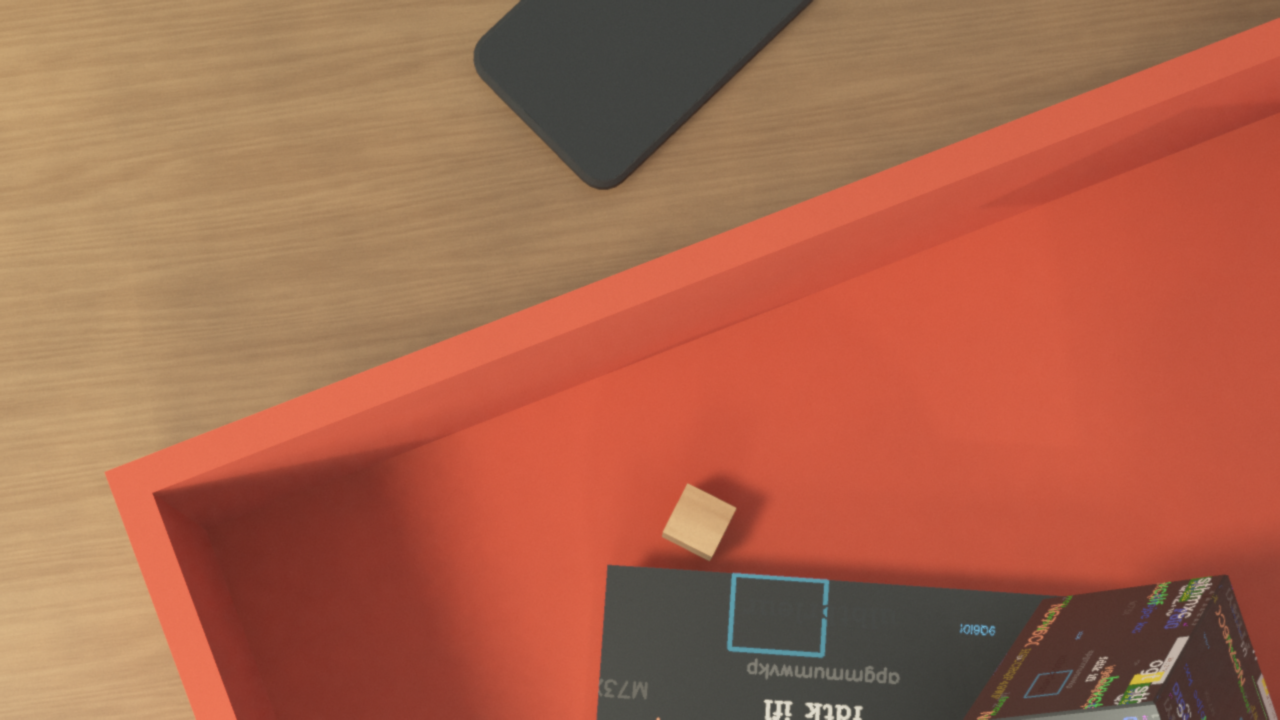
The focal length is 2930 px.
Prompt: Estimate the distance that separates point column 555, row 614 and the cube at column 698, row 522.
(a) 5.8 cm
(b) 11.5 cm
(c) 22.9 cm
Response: a

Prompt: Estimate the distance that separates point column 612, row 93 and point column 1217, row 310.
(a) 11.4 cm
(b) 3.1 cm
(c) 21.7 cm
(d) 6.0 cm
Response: c

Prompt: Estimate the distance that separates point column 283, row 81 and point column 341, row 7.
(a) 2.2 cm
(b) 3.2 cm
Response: b

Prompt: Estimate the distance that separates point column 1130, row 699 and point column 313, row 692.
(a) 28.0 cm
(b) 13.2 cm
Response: a

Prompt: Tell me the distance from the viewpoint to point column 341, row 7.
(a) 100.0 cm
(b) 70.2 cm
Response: a

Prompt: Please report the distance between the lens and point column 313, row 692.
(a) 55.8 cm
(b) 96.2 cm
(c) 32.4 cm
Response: b

